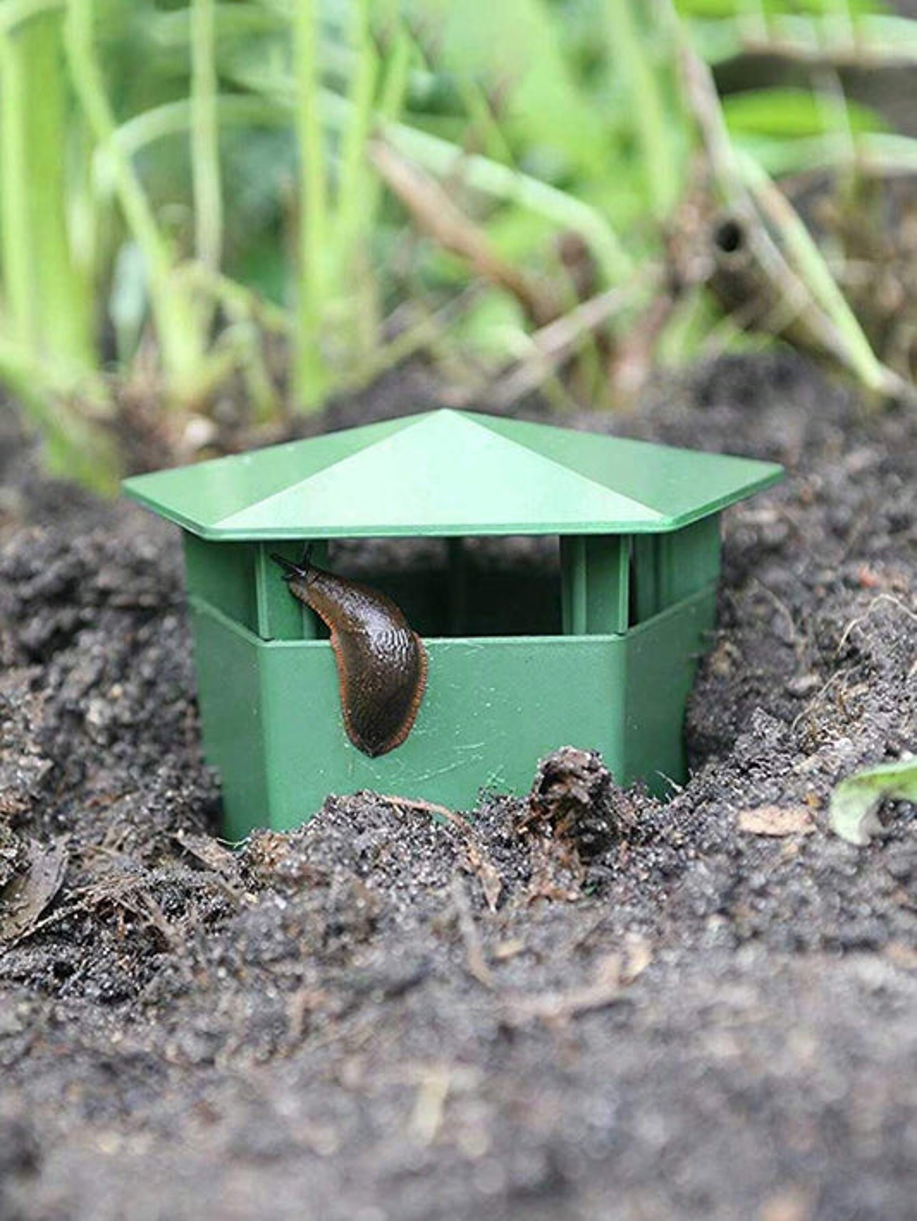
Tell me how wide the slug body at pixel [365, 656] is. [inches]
around 0.7 in
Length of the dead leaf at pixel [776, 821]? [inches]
around 0.5 in
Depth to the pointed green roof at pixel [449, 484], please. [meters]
around 0.443 m
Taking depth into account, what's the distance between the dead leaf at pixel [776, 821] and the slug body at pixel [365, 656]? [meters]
around 0.086 m
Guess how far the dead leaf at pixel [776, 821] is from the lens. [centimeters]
around 41.1 cm
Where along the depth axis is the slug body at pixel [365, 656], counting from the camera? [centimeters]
around 43.7 cm
